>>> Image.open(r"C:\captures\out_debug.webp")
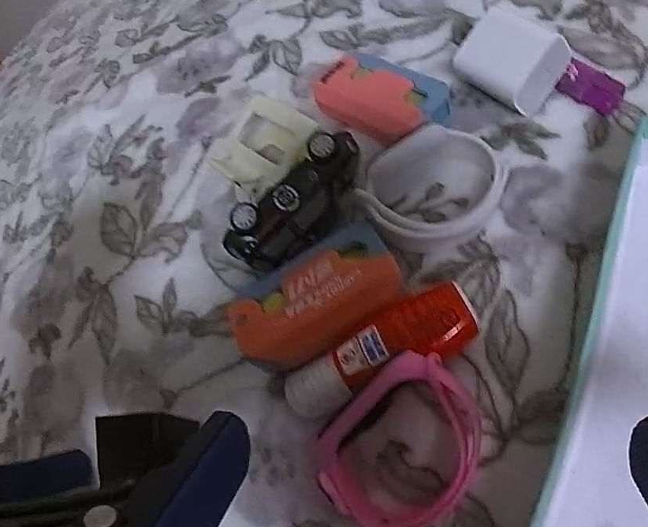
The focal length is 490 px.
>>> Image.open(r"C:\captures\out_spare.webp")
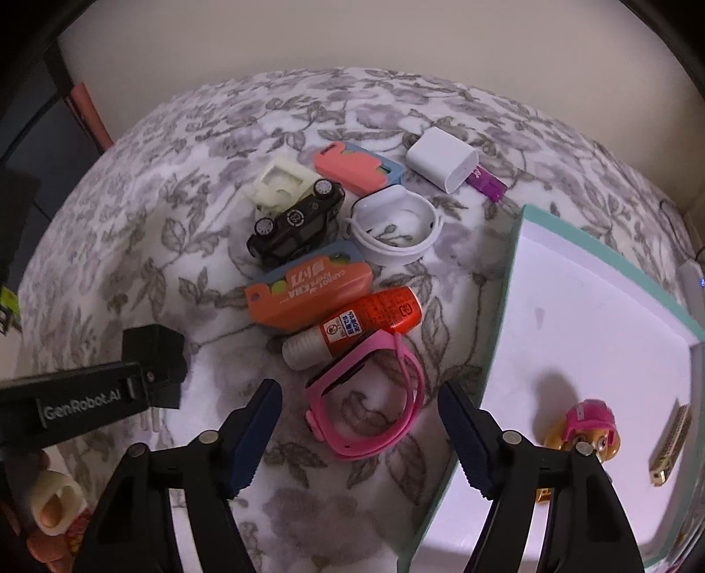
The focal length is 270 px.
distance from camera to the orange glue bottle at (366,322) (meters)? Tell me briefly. Roughly 0.135 meters.
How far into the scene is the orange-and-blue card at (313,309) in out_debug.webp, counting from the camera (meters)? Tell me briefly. Estimated at 0.181 meters.
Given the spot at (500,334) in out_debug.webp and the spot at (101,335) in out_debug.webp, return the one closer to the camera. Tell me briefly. The spot at (500,334) in out_debug.webp, I think.
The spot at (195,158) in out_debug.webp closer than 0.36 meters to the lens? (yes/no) yes
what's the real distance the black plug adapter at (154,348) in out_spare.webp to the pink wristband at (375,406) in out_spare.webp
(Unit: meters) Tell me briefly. Around 0.127 meters.
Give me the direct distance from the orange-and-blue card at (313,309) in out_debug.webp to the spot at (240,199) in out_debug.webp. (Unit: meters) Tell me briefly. Close to 0.094 meters.
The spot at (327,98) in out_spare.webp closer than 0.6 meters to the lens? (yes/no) yes
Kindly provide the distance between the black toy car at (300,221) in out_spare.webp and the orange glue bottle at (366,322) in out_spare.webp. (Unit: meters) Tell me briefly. Roughly 0.073 meters in a straight line.
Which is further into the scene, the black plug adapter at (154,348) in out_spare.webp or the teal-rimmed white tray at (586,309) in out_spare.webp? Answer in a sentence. I think the teal-rimmed white tray.
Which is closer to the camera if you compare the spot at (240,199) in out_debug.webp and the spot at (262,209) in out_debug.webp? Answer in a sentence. The spot at (262,209) in out_debug.webp is in front.
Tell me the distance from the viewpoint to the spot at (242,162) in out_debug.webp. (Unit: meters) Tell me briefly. Somewhere near 0.231 meters.
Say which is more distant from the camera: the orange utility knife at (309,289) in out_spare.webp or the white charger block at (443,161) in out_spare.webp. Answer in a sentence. It's the white charger block.
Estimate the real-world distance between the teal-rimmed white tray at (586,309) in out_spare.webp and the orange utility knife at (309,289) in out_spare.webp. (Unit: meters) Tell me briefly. Looks like 0.190 meters.
